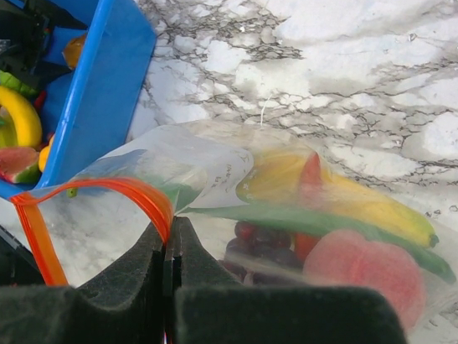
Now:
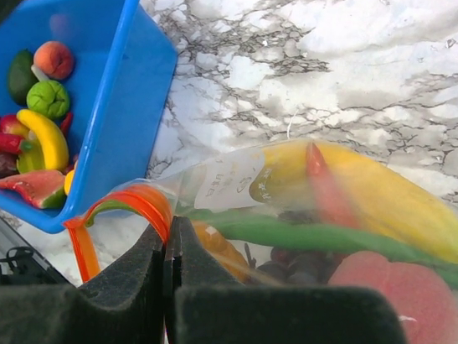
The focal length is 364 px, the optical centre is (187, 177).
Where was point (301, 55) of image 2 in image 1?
[276, 42]
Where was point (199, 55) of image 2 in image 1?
[178, 38]
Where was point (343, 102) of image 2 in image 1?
[314, 88]
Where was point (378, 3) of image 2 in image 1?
out of view
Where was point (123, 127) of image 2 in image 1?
[101, 105]
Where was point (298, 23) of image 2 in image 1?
[275, 12]
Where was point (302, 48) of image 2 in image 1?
[278, 35]
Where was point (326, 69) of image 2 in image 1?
[299, 56]
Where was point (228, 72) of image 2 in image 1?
[205, 56]
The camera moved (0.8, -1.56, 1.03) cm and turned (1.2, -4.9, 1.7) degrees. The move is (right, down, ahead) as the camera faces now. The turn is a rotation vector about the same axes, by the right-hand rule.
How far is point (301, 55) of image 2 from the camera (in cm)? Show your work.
Same point in image 1: (276, 42)
Lens distortion: small
Without the rotation = (276, 42) rotated by (-1.2, 4.9, -1.7) degrees = (305, 44)
Disparity in y = 44 - 55 = -11 px
Pixels from centre = 44 - 177 = -133 px
Depth = (focal length * move down - pixels from centre * move ahead) / disparity = (364 * (-1.56) - (-133) * 1.03) / (-11) = (-567.84 - (-136.99)) / (-11) = -430.85 / (-11) = 39.2 cm
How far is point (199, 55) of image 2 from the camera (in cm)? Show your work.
Same point in image 1: (178, 38)
Lens distortion: small
Without the rotation = (178, 38) rotated by (-1.2, 4.9, -1.7) degrees = (205, 46)
Disparity in y = 46 - 55 = -9 px, too small to triangulate
Depth: about 48.6 cm
